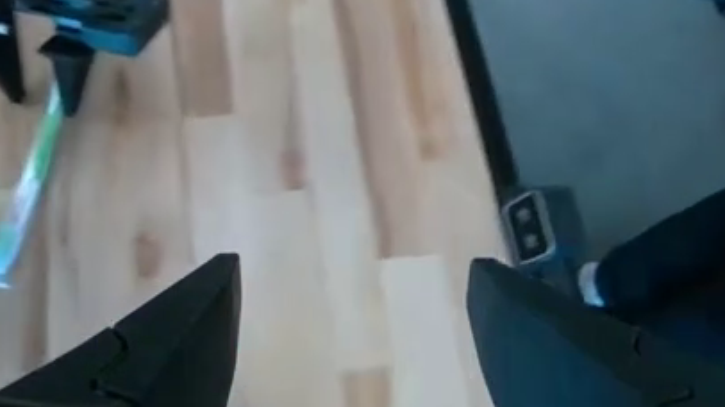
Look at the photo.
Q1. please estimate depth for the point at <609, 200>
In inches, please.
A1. Approximately 58 in.

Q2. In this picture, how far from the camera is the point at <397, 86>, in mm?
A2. Around 452 mm.

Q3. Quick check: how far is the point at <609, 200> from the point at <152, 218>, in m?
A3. They're about 1.32 m apart.

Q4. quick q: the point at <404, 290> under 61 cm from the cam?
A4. yes

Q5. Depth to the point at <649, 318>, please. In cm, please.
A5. About 107 cm from the camera.

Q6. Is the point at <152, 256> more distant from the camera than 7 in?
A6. yes

